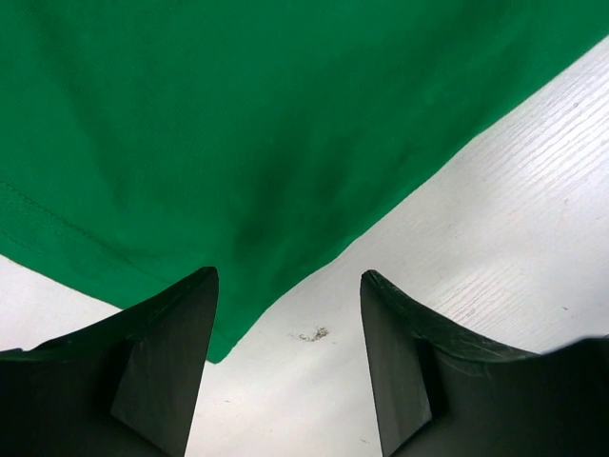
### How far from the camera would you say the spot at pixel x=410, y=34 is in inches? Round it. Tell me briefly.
Roughly 6 inches from the viewpoint.

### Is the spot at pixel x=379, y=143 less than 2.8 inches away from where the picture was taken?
Nope.

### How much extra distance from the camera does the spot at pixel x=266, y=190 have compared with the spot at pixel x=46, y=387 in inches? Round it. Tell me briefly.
Roughly 5 inches.

